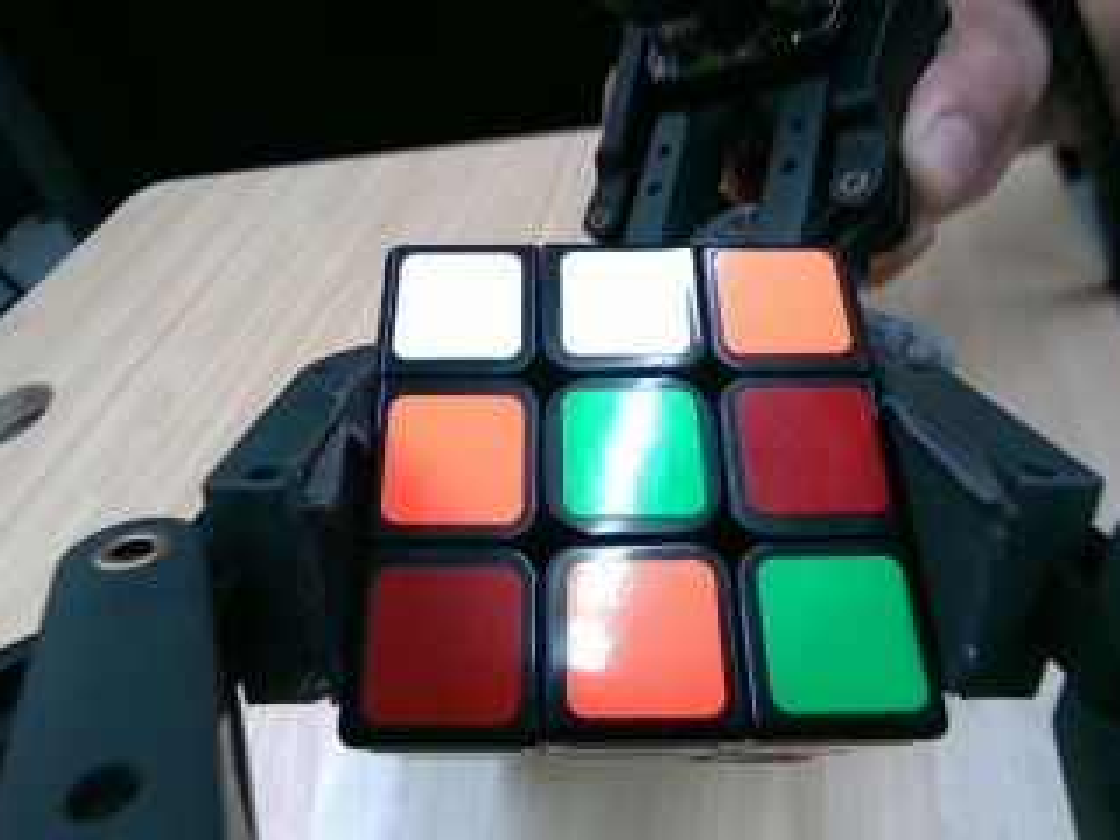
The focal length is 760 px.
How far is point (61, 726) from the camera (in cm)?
5.2
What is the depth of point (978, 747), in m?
0.193
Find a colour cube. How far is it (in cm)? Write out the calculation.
Location: (642, 582)
Endpoints: (365, 497), (900, 506)
Size in the image = √((900 - 365)² + (506 - 497)²) = 535 px
Actual size ≈ 6.1 cm
Depth = focal length · actual size / size in the image = 760 · 6.1 / 535 = 8.7 cm
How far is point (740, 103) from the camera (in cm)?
18.2
